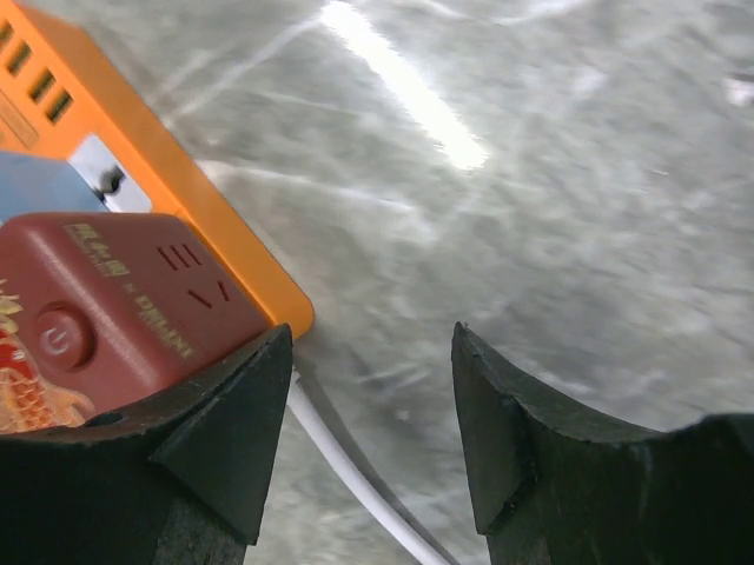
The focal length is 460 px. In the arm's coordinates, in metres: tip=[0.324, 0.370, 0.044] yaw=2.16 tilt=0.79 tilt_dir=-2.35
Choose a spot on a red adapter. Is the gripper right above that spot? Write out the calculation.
Red adapter: at (107, 319)
Going straight down, the gripper lands at: (387, 320)
Error right in the image ~ -0.043 m
Error up in the image ~ 0.014 m
Image right, in the arm's axes = (cos(yaw), sin(yaw)) = (cos(2.16), sin(2.16)) = (-0.556, 0.831)
Image up, in the arm's axes = (-sin(yaw), cos(yaw)) = (-0.831, -0.556)
Move = error right * image right + error up * image up = -0.043 * (-0.556, 0.831) + 0.014 * (-0.831, -0.556) = (0.012, -0.044) m
New position = tip + move = (0.324, 0.370) + (0.012, -0.044) = (0.336, 0.326) m
Length of the move = sqrt(0.012**2 + (-0.044)**2) = 0.046 m
Lined up (within 0.02 m)? 0.046 >= 0.02, so no
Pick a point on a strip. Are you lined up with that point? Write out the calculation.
Strip: at (176, 201)
Going straight down, the gripper lands at: (387, 320)
Error right in the image ~ -0.067 m
Error up in the image ~ 0.044 m
Image right, in the arm's axes = (cos(yaw), sin(yaw)) = (cos(2.16), sin(2.16)) = (-0.556, 0.831)
Image up, in the arm's axes = (-sin(yaw), cos(yaw)) = (-0.831, -0.556)
Move = error right * image right + error up * image up = -0.067 * (-0.556, 0.831) + 0.044 * (-0.831, -0.556) = (0.001, -0.080) m
New position = tip + move = (0.324, 0.370) + (0.001, -0.080) = (0.325, 0.290) m
Length of the move = sqrt(0.001**2 + (-0.080)**2) = 0.080 m
Lined up (within 0.02 m)? 0.080 >= 0.02, so no
